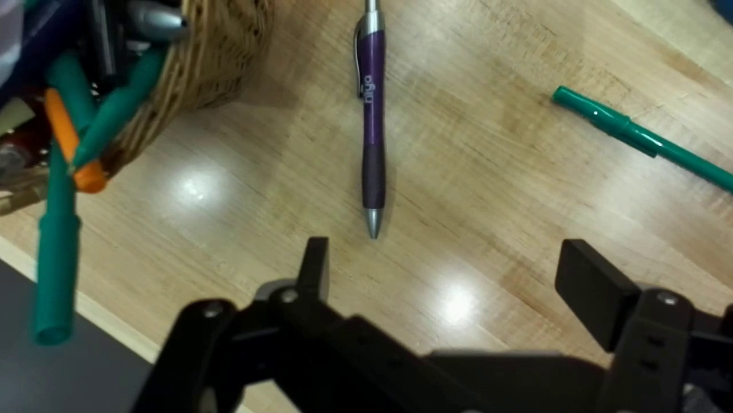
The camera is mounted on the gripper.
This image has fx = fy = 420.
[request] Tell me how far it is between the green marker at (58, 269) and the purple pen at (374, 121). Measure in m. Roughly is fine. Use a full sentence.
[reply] A straight line from the green marker at (58, 269) to the purple pen at (374, 121) would be 0.17m long.
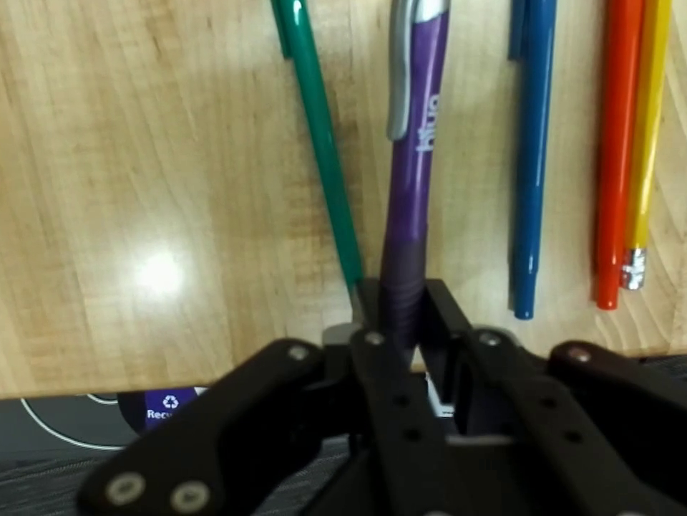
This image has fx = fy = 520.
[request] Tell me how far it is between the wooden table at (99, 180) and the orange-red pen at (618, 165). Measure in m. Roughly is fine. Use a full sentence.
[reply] A straight line from the wooden table at (99, 180) to the orange-red pen at (618, 165) would be 0.17m long.
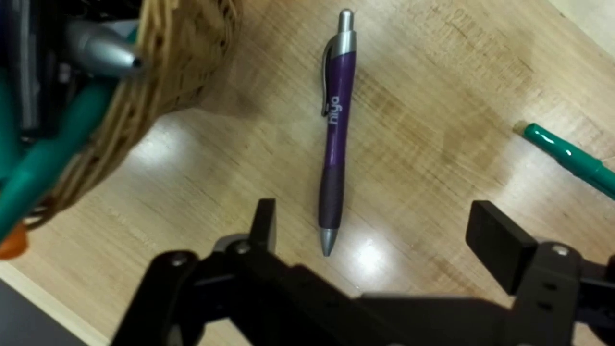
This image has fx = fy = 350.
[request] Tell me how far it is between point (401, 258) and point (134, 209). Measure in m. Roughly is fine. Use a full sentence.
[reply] A straight line from point (401, 258) to point (134, 209) would be 0.18m long.
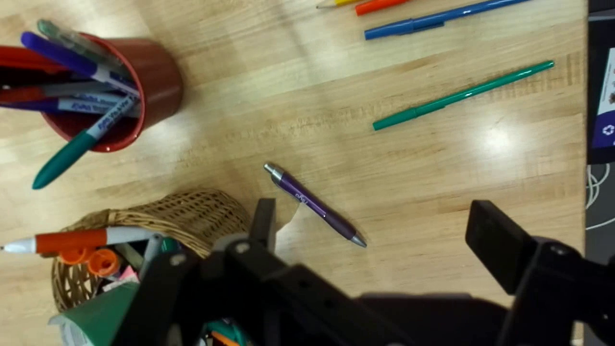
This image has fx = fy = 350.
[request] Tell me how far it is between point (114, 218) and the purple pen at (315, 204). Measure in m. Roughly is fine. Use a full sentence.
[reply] A straight line from point (114, 218) to the purple pen at (315, 204) would be 0.18m long.
